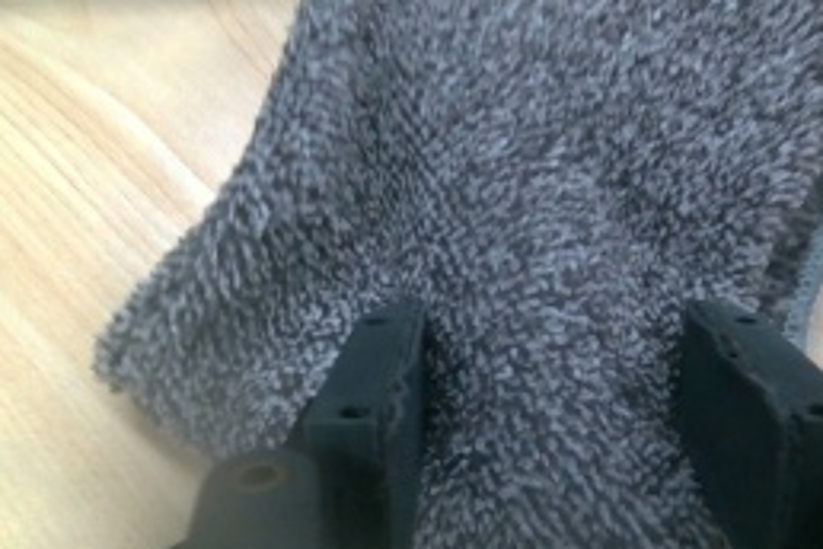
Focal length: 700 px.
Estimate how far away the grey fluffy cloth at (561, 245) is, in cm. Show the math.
Physical span ≈ 8.8 cm
Opposite edges: (241, 163), (807, 308)
Span in the image = sqrt((807 - 241)^2 + (308 - 163)^2) = 584 px
Depth = focal length * physical span / span in the image = 700 * 8.8 / 584 = 10.5 cm
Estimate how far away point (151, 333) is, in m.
0.10
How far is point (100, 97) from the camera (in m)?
0.15
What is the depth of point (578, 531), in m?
0.08
